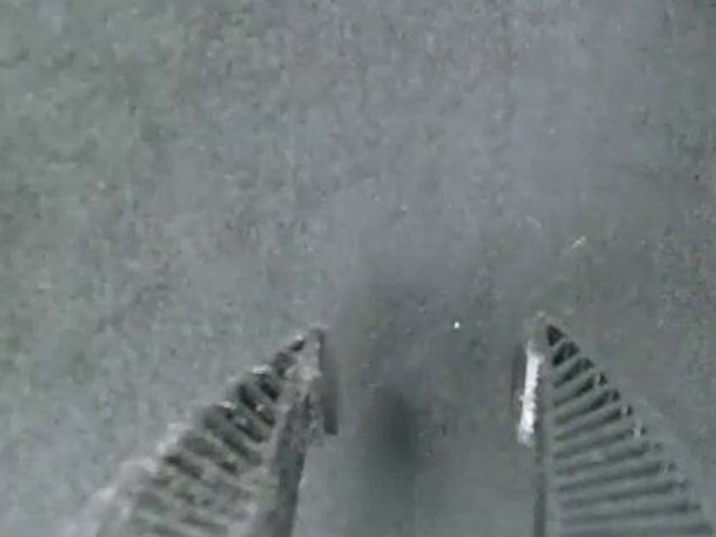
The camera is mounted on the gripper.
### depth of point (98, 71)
138 mm.

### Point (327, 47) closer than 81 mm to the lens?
No.

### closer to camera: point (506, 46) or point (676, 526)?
Point (676, 526).

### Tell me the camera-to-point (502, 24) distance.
146 mm.

